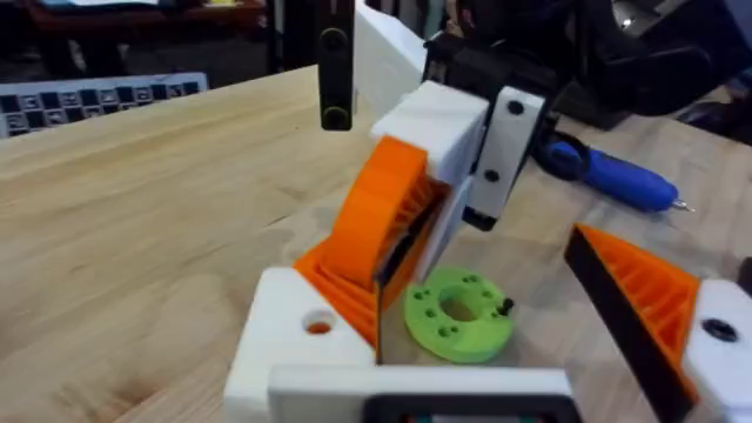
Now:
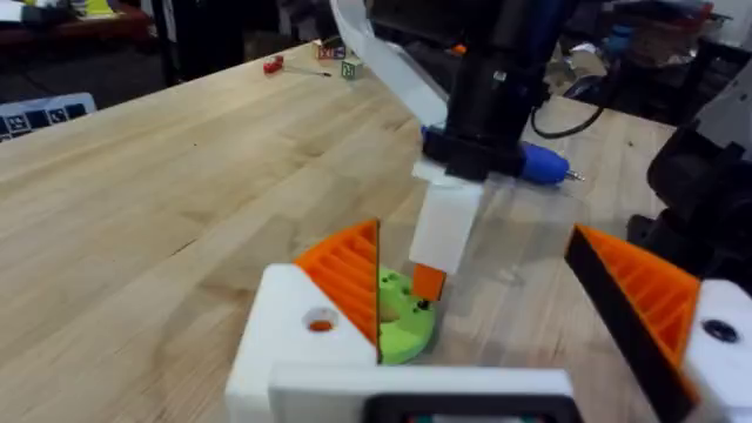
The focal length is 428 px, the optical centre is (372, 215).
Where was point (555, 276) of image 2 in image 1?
hidden
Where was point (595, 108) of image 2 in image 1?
[711, 136]
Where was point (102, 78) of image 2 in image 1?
[216, 60]
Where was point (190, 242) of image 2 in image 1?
[285, 216]
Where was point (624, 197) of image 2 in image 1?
[739, 237]
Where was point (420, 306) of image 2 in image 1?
[499, 311]
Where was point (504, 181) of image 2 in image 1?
[599, 200]
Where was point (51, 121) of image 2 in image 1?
[169, 95]
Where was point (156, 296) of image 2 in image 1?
[252, 260]
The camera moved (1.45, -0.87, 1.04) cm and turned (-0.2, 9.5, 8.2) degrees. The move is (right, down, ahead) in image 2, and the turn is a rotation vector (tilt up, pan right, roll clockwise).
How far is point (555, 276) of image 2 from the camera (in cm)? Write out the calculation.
Match in image 1: hidden, so can't triangulate
Depth by eye ≈ 43.3 cm
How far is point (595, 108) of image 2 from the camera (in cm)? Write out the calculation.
Match in image 1: (711, 136)
Lens distortion: small
Corrected for the turn = (711, 136) rotated by (0.2, -9.5, -8.2) degrees = (596, 105)
Disparity in y = 105 - 108 = -3 px, too small to triangulate
Depth by eye ≈ 84.0 cm
